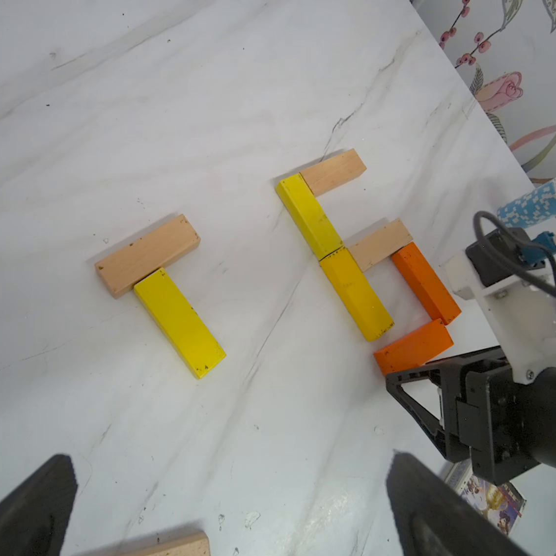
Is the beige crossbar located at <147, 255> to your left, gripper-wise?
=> Yes
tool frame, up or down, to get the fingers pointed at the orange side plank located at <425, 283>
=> Down
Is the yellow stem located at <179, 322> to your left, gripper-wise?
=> Yes
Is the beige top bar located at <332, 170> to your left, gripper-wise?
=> No
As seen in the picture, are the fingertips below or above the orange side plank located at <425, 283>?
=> Below
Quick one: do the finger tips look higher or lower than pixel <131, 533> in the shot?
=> Higher
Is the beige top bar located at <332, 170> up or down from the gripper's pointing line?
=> Up
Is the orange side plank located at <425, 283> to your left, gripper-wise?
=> No
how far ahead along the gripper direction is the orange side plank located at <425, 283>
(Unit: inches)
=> 10 inches
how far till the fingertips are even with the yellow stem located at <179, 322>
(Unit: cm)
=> 17 centimeters
